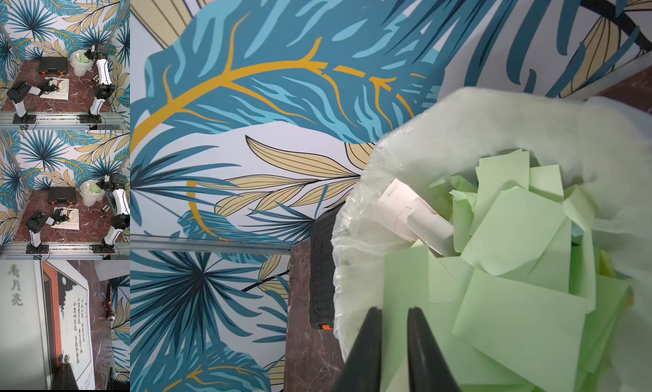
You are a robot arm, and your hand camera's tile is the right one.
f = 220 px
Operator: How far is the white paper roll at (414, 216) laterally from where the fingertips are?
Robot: That's 1.9cm to the right.
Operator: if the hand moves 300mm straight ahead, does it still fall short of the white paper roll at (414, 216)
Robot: No
